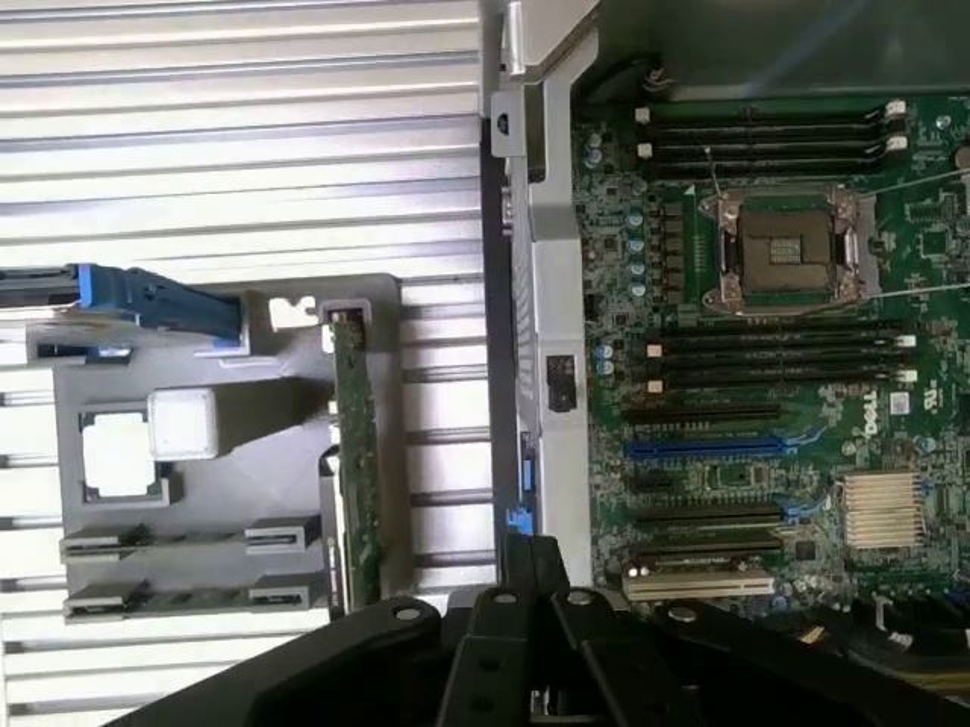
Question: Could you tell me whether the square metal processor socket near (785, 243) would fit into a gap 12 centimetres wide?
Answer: yes

